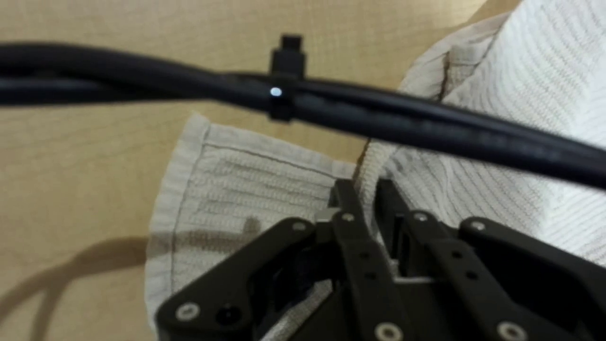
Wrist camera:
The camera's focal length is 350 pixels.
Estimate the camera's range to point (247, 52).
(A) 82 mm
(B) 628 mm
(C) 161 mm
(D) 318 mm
C
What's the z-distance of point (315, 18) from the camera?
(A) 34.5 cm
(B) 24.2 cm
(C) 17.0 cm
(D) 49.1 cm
C
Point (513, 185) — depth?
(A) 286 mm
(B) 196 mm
B
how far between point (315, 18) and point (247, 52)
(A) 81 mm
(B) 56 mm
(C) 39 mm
C
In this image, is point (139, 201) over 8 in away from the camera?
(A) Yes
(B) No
B
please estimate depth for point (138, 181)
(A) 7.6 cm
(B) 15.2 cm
B
